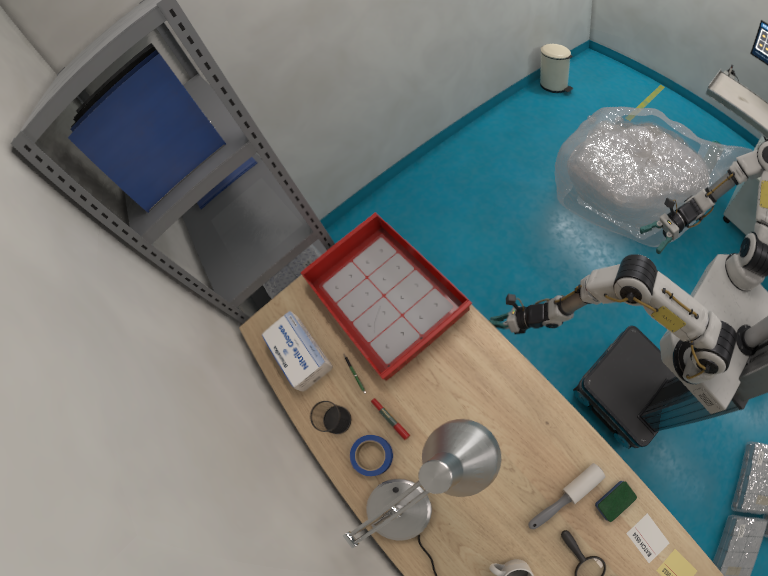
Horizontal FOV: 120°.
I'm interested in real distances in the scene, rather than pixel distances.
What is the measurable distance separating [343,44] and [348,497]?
194.5cm

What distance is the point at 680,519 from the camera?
1.133 meters

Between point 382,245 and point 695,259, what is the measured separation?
1.983 m

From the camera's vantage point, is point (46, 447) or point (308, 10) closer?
point (46, 447)

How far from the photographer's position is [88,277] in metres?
0.542

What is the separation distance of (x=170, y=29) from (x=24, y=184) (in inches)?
41.14

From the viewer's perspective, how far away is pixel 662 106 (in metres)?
2.229

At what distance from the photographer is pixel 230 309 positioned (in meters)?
1.183

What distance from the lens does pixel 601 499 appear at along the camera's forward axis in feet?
2.249

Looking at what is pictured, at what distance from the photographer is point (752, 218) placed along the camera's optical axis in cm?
142.3

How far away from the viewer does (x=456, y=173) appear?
7.817 ft

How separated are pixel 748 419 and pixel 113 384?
260.3cm

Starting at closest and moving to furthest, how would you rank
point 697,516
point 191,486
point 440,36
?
point 191,486 → point 697,516 → point 440,36

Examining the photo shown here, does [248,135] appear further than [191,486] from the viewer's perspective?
Yes

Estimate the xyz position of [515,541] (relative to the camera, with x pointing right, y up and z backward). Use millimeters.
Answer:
(325, -626, -713)

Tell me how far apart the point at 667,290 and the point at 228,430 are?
95.2 cm

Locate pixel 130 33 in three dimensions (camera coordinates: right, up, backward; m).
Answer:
(-0.498, 0.500, -0.472)

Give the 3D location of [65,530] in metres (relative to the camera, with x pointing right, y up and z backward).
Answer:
(-0.312, -0.237, -0.202)

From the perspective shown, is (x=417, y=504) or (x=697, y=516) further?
(x=697, y=516)

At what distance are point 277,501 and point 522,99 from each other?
3090 mm

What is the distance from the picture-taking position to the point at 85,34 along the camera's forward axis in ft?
2.682

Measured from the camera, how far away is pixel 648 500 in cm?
65.2

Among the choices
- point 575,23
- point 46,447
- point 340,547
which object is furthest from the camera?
point 575,23
